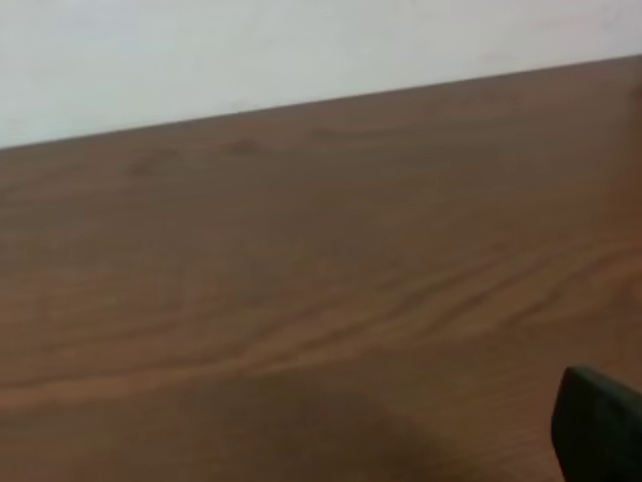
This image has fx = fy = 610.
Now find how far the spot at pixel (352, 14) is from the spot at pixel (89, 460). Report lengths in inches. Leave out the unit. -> 18.2
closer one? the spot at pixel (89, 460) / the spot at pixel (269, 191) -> spot at pixel (89, 460)
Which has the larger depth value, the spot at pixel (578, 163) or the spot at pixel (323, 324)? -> spot at pixel (578, 163)
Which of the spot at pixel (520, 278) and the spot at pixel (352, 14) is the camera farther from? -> spot at pixel (352, 14)
